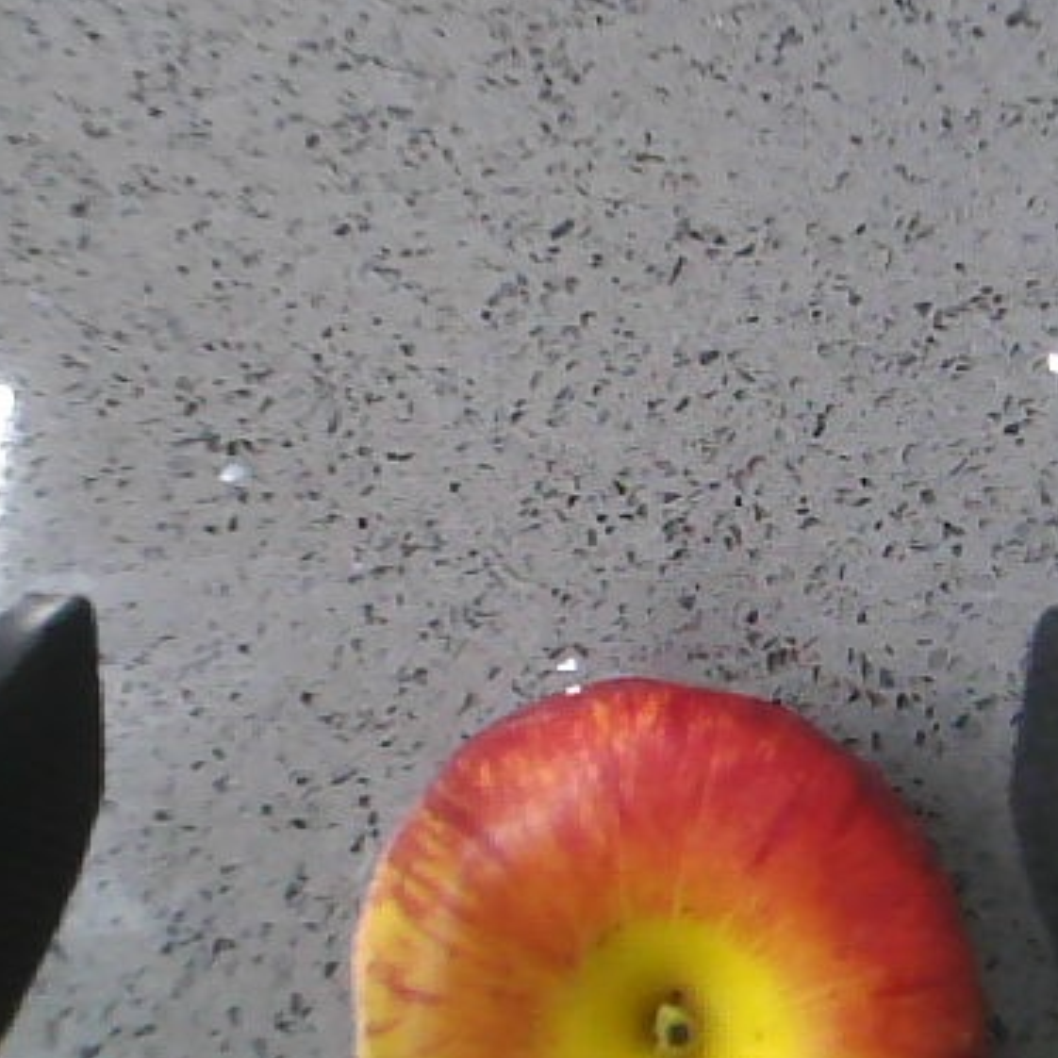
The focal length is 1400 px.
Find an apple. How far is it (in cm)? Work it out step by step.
Location: (646, 881)
Endpoints: (374, 878), (943, 878)
Apparent size = 943 - 374 = 569 px
Physical size ≈ 6.2 cm
Distance from the camera = focal length · physical size / apparent size = 1400 · 6.2 / 569 = 15.3 cm
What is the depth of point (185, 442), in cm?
22.9
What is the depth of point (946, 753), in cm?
20.8
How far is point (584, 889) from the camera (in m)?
0.15
